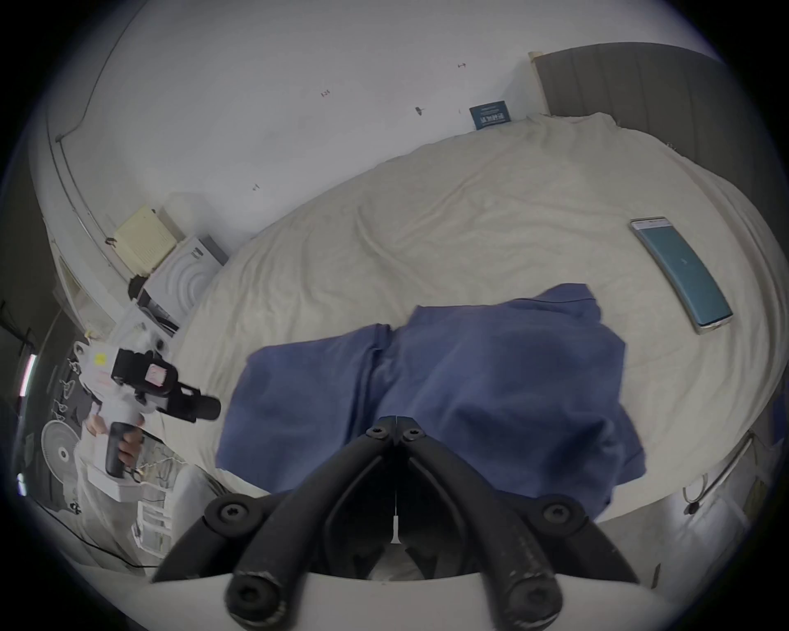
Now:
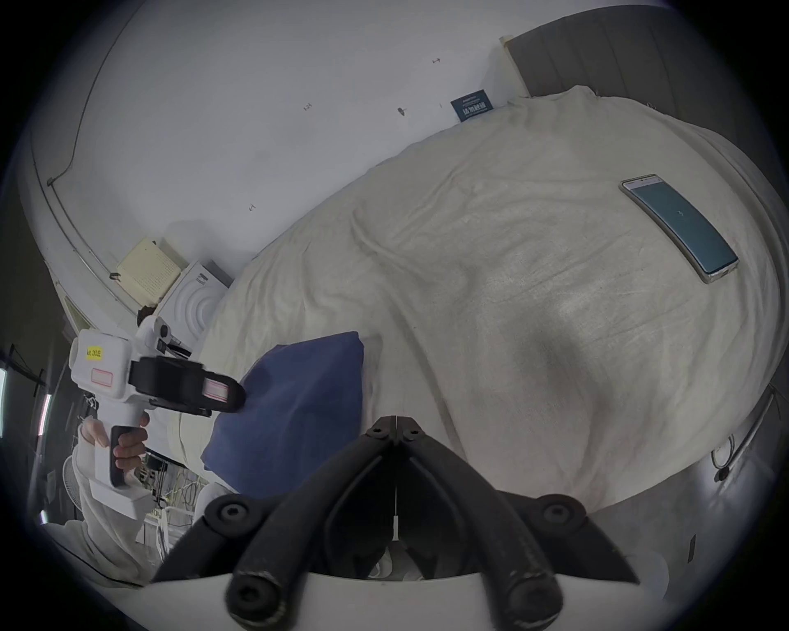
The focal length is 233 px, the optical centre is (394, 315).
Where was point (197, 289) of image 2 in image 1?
[191, 263]
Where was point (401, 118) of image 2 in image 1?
[418, 117]
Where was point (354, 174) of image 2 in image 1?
[363, 167]
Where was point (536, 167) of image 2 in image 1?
[548, 191]
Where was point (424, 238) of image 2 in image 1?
[428, 248]
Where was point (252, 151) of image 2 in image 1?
[264, 131]
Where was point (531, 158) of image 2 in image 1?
[545, 181]
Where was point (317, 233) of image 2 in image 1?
[320, 223]
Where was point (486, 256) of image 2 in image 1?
[488, 276]
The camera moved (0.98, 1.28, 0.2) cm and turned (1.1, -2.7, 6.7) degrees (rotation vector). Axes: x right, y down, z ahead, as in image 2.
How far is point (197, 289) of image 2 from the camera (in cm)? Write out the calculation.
Match in image 1: (191, 263)
Lens distortion: too large to triangulate
Depth by eye ≈ 120.2 cm
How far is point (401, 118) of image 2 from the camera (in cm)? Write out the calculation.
Match in image 1: (418, 117)
Lens distortion: too large to triangulate
Depth by eye ≈ 81.2 cm
